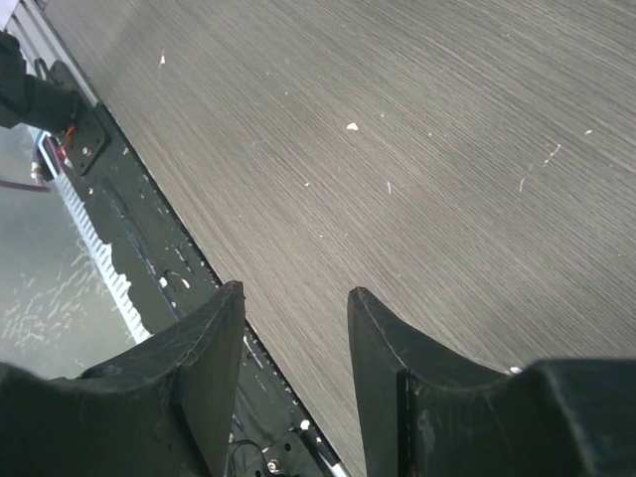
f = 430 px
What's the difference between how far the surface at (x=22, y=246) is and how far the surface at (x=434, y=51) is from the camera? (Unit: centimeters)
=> 26.3 cm
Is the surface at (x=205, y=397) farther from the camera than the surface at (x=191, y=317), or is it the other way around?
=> the surface at (x=191, y=317)
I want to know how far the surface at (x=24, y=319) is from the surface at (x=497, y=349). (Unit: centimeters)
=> 60.4 cm
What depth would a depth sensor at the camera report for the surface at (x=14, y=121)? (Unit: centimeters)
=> 50.9 cm
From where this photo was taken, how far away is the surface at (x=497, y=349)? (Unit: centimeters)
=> 29.3 cm
